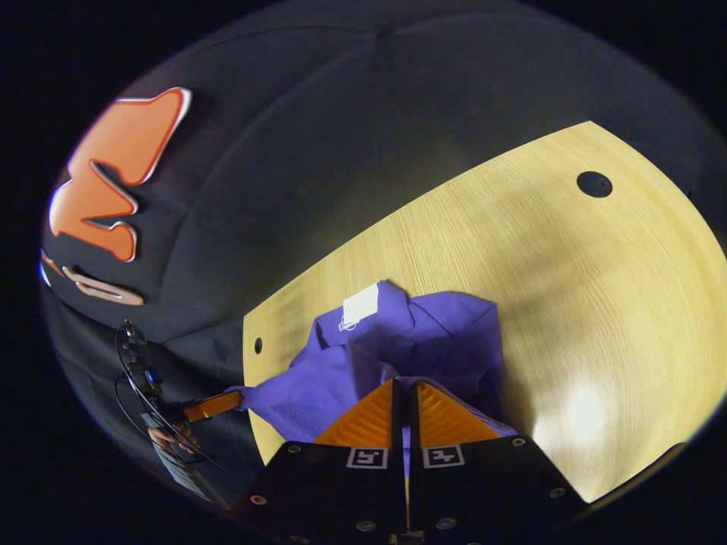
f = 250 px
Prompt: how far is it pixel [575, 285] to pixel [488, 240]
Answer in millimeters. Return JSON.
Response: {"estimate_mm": 139}

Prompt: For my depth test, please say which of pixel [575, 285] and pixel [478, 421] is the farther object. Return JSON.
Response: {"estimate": "pixel [575, 285]"}

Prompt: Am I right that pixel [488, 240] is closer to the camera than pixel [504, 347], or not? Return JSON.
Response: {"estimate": false}

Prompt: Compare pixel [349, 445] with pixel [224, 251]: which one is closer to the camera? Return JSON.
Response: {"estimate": "pixel [349, 445]"}

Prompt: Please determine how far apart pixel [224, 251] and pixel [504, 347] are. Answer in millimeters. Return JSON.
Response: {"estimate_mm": 452}

